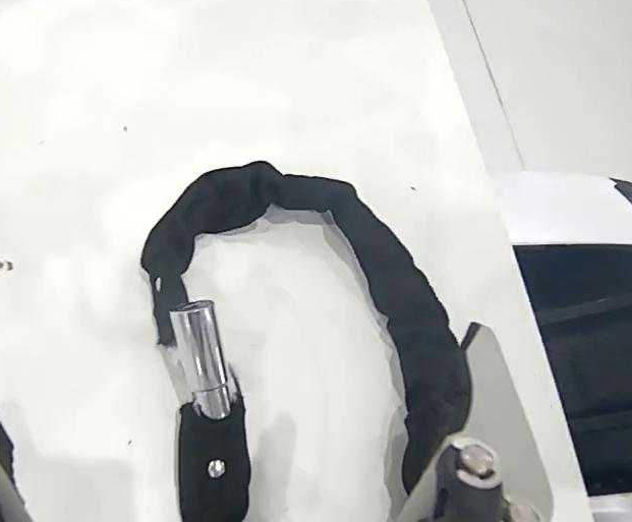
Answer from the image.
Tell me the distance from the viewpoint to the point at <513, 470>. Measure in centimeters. 9.3 cm, roughly.
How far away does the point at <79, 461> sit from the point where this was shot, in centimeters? The point at <79, 461> sits about 18.4 cm away.
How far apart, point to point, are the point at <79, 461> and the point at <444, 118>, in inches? About 12.1 in.
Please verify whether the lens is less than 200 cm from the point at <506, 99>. Yes
